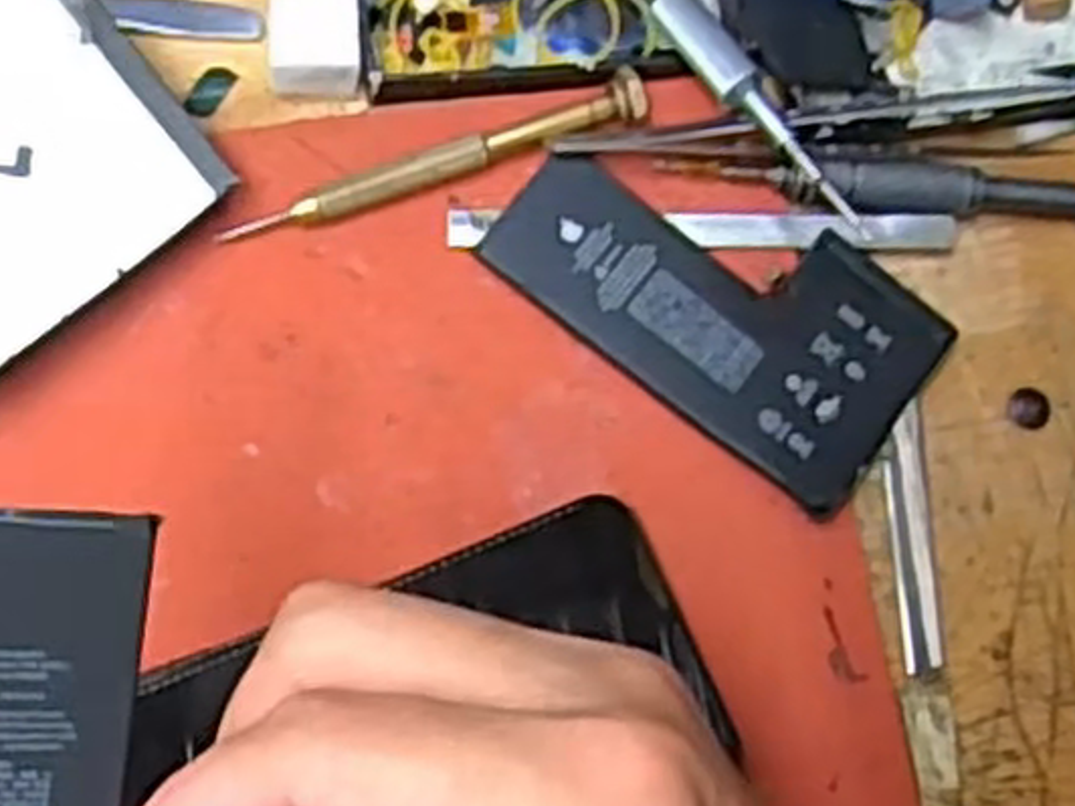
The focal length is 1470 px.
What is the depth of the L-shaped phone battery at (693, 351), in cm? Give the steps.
Opposite edges: (542, 165), (893, 428)
Physical size across the view ≈ 10.8 cm
Size in the image = √((893 − 542)² + (428 − 165)²) = 439 px
Depth = focal length × physical size ÷ size in the image = 1470 × 10.8 ÷ 439 = 36.2 cm
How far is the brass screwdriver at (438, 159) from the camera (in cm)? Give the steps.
Opposite edges: (224, 243), (644, 84)
Physical size across the view ≈ 11.0 cm
Size in the image = √((644 − 224)² + (243 − 84)²) = 449 px
Depth = focal length × physical size ÷ size in the image = 1470 × 11.0 ÷ 449 = 36.0 cm
